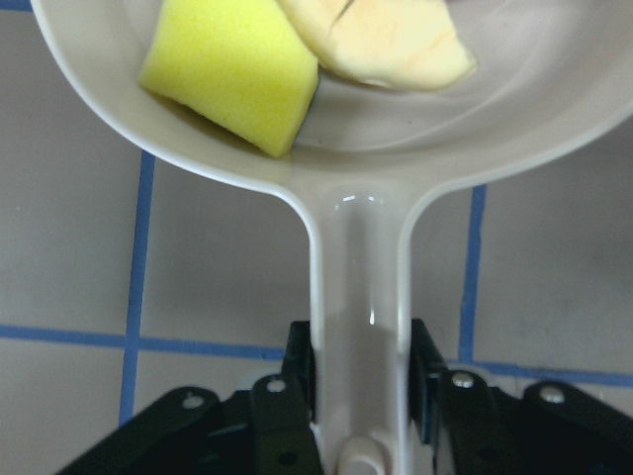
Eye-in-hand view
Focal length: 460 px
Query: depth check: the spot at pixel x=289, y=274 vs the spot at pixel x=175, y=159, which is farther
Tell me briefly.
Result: That's the spot at pixel x=289, y=274.
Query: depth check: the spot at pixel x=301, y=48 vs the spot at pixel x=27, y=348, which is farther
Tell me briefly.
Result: That's the spot at pixel x=27, y=348.
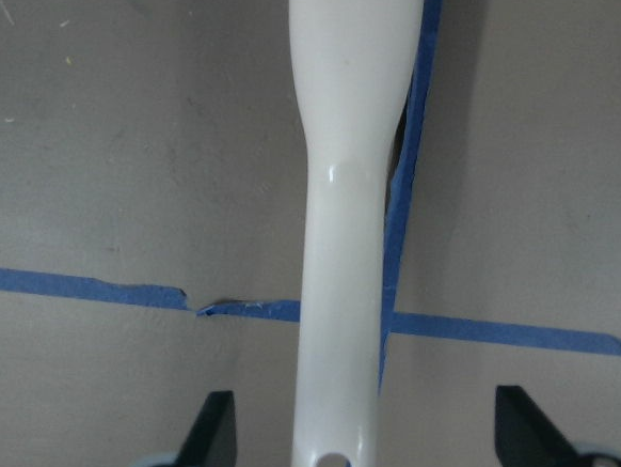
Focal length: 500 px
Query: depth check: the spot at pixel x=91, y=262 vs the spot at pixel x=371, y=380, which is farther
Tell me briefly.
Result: That's the spot at pixel x=91, y=262.
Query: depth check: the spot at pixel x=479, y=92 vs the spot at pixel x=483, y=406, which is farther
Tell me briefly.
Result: That's the spot at pixel x=483, y=406.
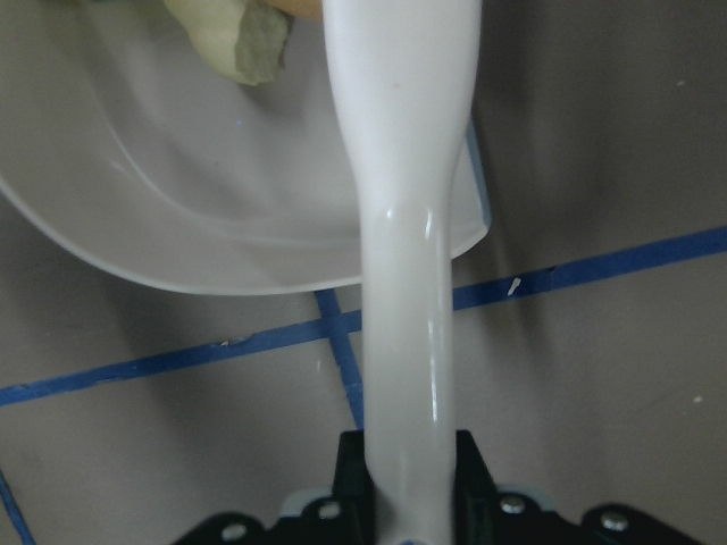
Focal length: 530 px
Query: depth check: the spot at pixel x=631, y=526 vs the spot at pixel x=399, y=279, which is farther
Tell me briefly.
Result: That's the spot at pixel x=399, y=279.
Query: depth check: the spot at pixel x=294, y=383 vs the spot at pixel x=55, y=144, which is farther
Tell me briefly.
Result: That's the spot at pixel x=294, y=383.
